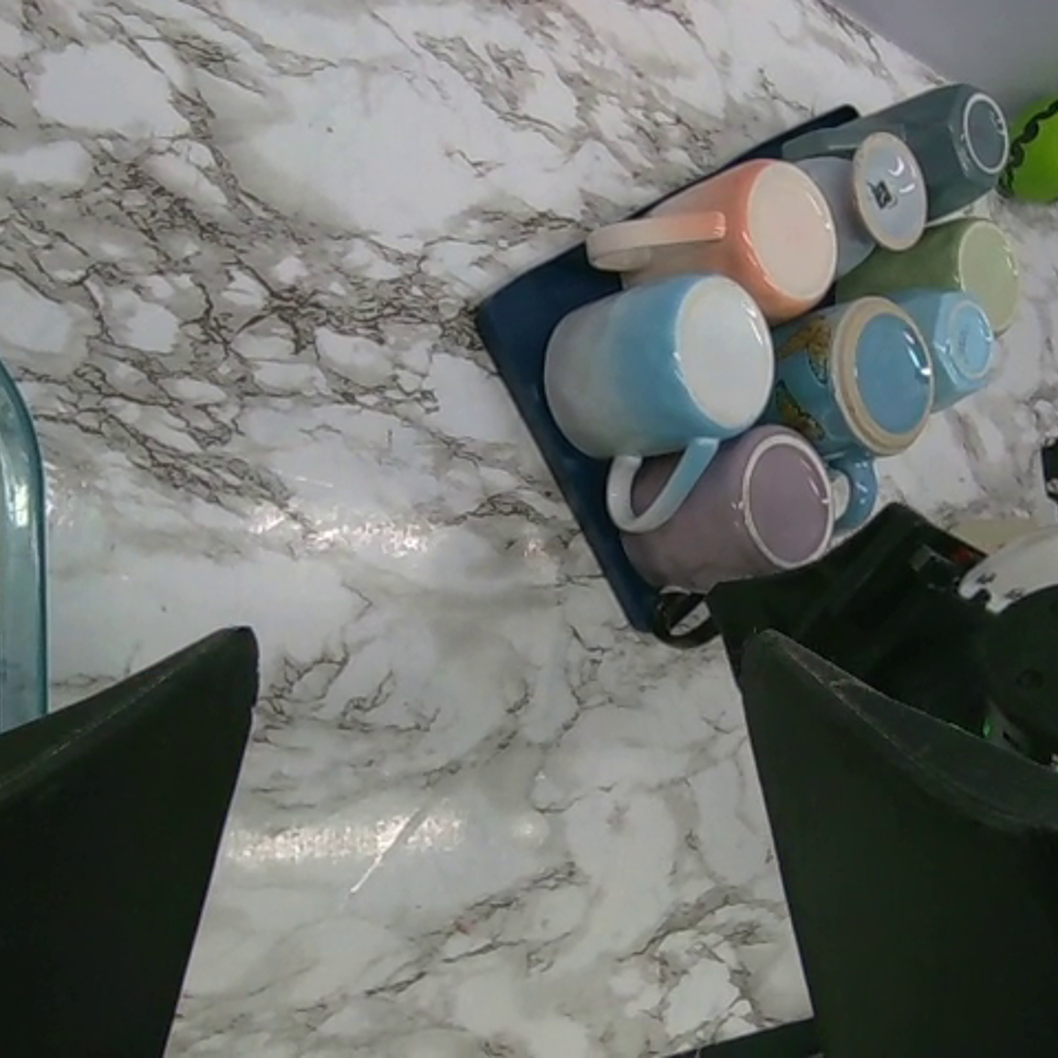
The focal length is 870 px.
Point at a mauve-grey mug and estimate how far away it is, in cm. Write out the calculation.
Pixel: (759, 512)
Edges: (673, 587), (819, 457)
Apparent size = √((819 - 673)² + (587 - 457)²) = 195 px
Physical size ≈ 10.4 cm
Distance = focal length × physical size / apparent size = 870 × 10.4 / 195 = 46.4 cm
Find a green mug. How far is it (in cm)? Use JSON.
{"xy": [964, 254], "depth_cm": 53.8}
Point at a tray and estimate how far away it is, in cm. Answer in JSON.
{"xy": [519, 318], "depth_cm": 45.8}
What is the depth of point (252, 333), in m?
0.388
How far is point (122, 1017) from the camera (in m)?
0.102
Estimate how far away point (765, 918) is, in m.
0.550
